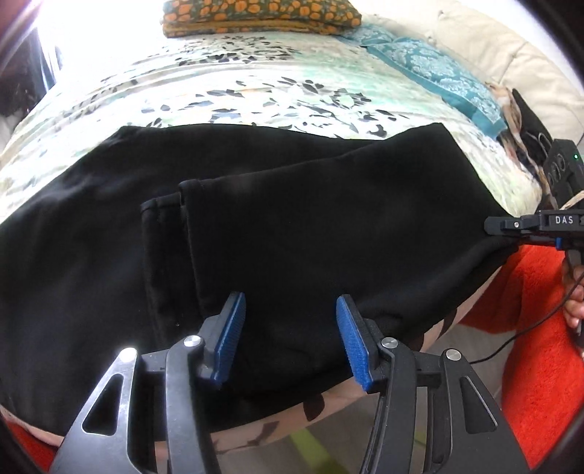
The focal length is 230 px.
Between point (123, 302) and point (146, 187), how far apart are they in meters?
0.085

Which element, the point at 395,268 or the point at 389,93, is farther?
the point at 389,93

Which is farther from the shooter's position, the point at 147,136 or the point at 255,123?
the point at 255,123

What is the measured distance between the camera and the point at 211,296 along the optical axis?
0.355ft

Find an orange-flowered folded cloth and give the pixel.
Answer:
(255, 17)

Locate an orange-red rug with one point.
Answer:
[540, 328]

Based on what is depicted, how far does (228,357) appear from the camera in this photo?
0.251 ft

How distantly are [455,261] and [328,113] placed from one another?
240 millimetres

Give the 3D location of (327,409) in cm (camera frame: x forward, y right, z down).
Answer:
(11.2, 2.4, 10.6)

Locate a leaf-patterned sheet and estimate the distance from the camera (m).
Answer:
(226, 94), 0.267 m

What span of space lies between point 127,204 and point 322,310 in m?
0.151

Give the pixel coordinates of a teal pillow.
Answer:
(438,72)

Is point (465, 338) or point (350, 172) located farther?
point (465, 338)

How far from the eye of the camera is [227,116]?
23.0 cm

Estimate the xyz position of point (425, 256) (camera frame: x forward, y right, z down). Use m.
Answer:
(0.143, 0.100, 0.011)

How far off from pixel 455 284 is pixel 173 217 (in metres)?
0.199

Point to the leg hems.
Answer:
(172,198)

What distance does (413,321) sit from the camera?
12.0 cm

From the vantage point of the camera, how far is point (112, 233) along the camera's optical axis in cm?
11.9

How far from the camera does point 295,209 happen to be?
0.145 meters

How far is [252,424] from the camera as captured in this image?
9.5 centimetres

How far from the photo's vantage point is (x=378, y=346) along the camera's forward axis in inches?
2.78
